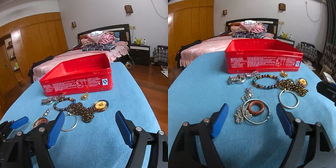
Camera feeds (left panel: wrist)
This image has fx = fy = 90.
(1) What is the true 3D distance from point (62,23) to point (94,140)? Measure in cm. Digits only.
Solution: 428.6
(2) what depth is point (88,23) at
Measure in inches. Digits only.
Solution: 94.0
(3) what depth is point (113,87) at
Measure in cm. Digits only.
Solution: 25.1
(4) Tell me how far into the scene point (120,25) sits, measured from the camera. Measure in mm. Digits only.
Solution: 1759
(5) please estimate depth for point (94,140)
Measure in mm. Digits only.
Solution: 125
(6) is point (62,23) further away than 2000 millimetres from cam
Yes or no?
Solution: Yes
